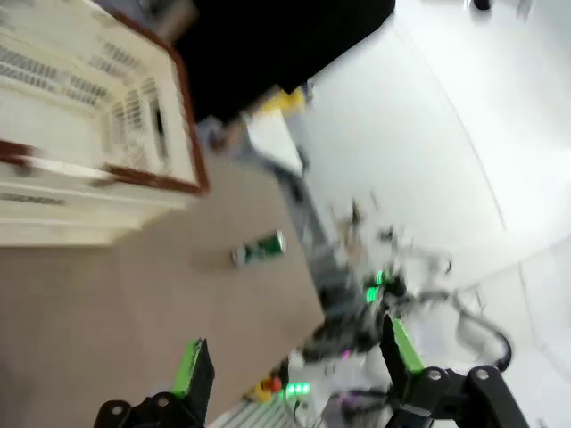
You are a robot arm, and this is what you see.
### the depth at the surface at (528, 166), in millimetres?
2638 mm

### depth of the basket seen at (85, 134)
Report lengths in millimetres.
480 mm

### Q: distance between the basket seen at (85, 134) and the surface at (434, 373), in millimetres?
586 mm

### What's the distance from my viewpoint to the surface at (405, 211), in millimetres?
3200 mm

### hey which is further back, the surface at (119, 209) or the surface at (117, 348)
the surface at (117, 348)

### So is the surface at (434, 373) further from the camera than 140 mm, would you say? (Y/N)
N

